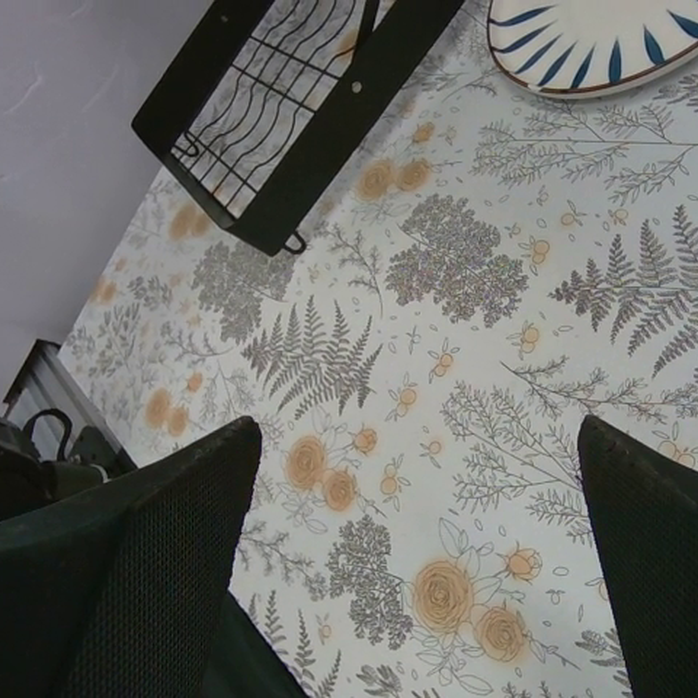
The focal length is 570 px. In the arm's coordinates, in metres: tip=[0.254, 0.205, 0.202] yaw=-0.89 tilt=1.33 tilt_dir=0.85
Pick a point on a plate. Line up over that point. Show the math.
Plate: at (572, 50)
Where the gripper would land: (618, 513)
Offset right in the image ≈ 0.014 m (as if seen from straight overhead; perspective puts the point's pixel left of the landing spot)
Offset up in the image ≈ 0.309 m
Image right, in the arm's axes = (cos(yaw), sin(yaw)) = (cos(-0.89), sin(-0.89)) = (0.629, -0.777)
Image up, in the arm's axes = (-sin(yaw), cos(yaw)) = (0.777, 0.629)
Move = offset right × image right + offset up × image up = 0.014 × (0.629, -0.777) + 0.309 × (0.777, 0.629) = (0.249, 0.183) m
Goal = tip + move = (0.254, 0.205) + (0.249, 0.183) = (0.503, 0.388) m
Length of the move = √(0.249² + 0.183²) = 0.309 m
Already lined up (within 0.02 m)? 0.309 ≥ 0.02, so no
